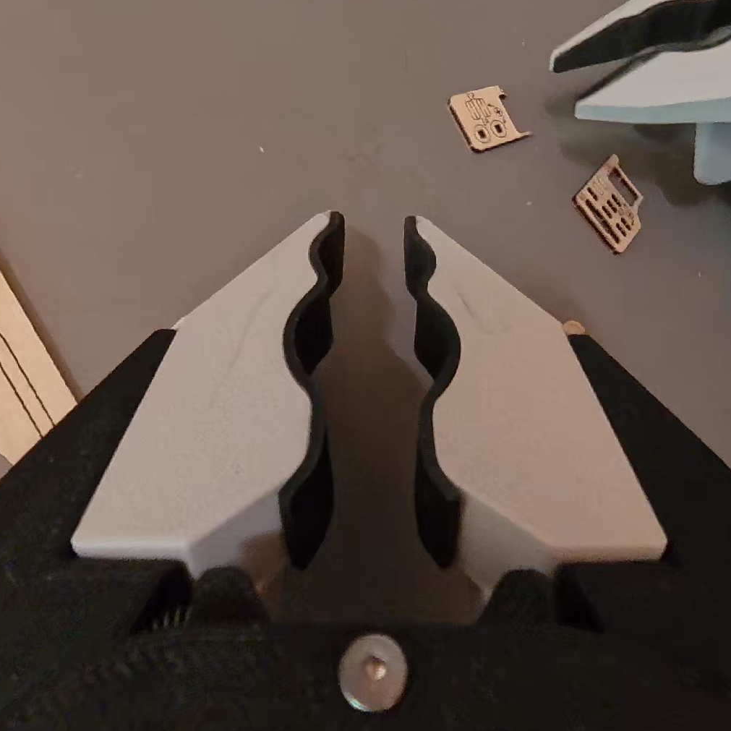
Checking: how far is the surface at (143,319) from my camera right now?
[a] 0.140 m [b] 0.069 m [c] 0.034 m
[a]
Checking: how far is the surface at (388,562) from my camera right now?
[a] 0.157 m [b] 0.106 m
[a]
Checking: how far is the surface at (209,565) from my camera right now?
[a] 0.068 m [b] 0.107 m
[a]
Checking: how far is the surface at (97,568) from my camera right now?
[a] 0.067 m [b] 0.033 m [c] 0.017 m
[a]
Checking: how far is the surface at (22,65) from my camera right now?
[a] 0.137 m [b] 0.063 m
[a]
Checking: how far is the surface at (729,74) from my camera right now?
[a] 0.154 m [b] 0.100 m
[a]
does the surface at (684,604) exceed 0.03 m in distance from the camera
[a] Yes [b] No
[a]
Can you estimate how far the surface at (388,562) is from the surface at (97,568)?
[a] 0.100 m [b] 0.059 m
[a]
